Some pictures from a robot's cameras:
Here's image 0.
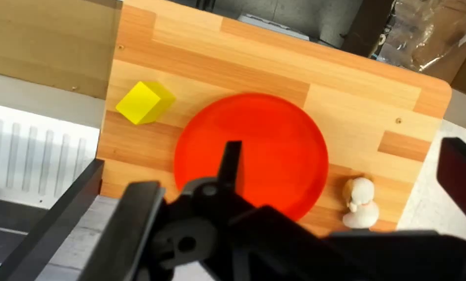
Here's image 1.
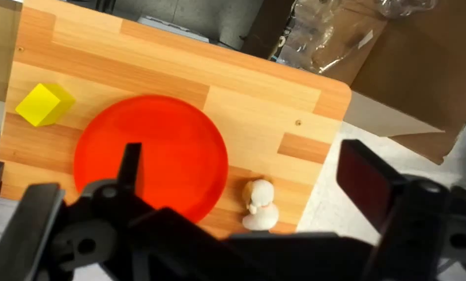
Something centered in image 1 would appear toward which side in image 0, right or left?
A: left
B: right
B
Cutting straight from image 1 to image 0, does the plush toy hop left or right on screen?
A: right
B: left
A
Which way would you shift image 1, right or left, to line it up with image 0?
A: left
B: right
B
